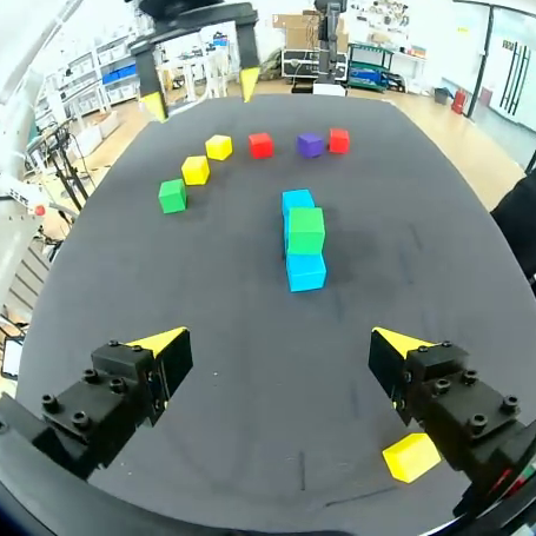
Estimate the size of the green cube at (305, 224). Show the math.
Real size ≈ 4.0 cm
Endpoints: (305, 207), (305, 253)
Size in pixels = 253 - 207 = 46 px
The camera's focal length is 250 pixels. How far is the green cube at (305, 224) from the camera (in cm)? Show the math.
Depth = focal length * real size / size in pixels = 250 * 4.0 / 46 = 21.7 cm
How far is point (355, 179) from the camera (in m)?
0.344
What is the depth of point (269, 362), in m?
0.187
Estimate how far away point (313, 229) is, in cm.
20.1
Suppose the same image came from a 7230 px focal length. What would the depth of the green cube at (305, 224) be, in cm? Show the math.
Depth = focal length * real size / size in pixels = 7230 * 4.0 / 46 = 628.7 cm
